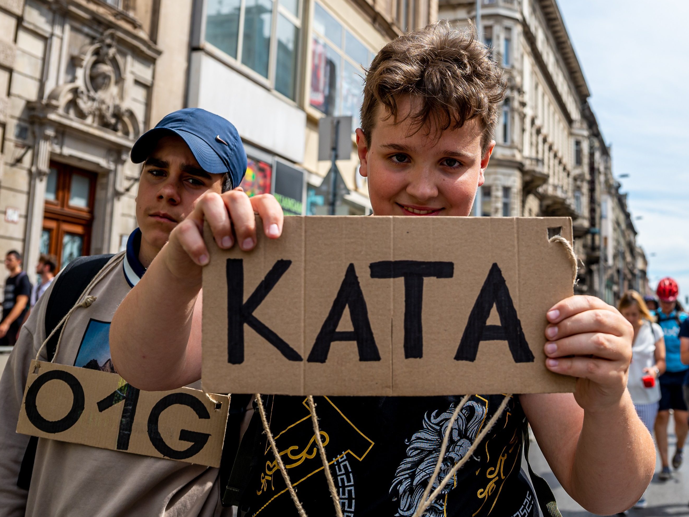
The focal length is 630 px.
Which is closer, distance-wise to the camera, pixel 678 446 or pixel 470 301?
pixel 470 301

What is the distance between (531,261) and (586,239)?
6345 centimetres

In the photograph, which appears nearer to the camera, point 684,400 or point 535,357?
point 535,357

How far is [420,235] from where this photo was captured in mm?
1143

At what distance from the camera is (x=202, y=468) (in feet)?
5.45

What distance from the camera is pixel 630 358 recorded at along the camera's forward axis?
1.12 metres

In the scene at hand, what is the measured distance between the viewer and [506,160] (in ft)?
111

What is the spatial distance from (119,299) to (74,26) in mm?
9216

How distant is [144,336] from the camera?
1.19m

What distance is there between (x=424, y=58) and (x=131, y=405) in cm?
116

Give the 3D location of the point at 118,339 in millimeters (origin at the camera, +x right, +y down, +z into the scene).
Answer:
(-448, 161, 1234)

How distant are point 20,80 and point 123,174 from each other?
2.21 metres

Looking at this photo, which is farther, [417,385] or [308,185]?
[308,185]

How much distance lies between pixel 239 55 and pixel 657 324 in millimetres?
9885

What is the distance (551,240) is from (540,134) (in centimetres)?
4349

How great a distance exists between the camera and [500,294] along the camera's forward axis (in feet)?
3.77

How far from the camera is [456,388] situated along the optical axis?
1141 millimetres

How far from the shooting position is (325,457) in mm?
1213

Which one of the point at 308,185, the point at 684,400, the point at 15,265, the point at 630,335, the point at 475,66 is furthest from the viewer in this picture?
the point at 308,185

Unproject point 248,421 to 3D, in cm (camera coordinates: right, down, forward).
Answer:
(-25, 43, 165)

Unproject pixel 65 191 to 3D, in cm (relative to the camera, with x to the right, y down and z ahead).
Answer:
(-441, -106, 985)

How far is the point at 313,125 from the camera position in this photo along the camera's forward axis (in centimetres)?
1637

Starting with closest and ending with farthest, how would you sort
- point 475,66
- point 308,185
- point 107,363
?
point 475,66
point 107,363
point 308,185
